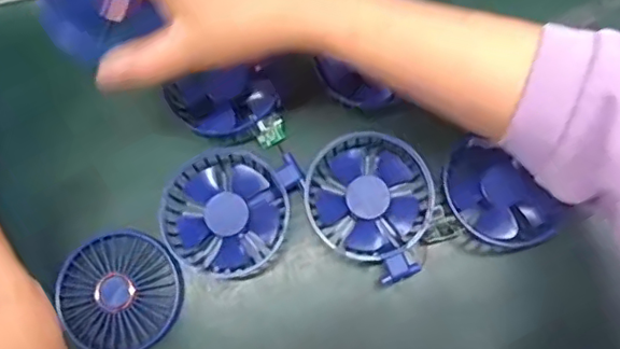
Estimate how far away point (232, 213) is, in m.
0.428
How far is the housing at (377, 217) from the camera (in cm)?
43.9
